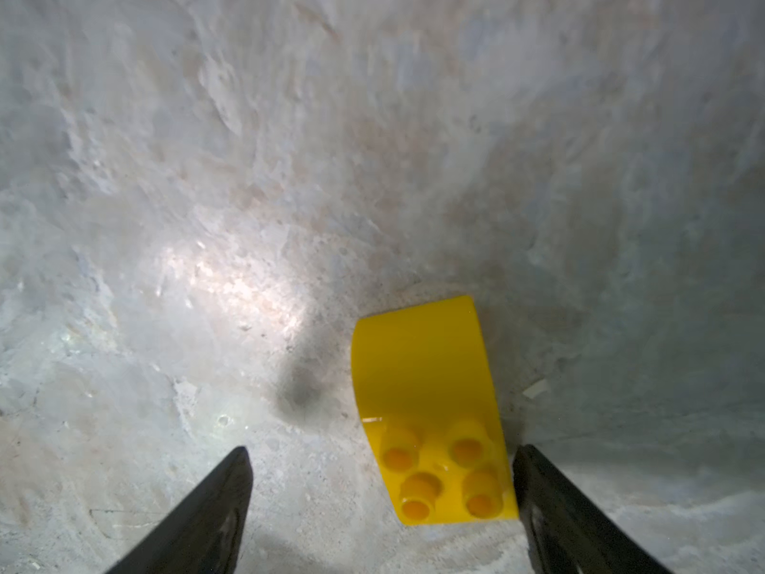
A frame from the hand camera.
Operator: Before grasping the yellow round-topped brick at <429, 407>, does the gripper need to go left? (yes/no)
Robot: no
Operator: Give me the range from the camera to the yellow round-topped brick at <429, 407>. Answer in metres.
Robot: I'd estimate 0.07 m.
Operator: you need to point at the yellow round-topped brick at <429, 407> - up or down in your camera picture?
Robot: It's up.
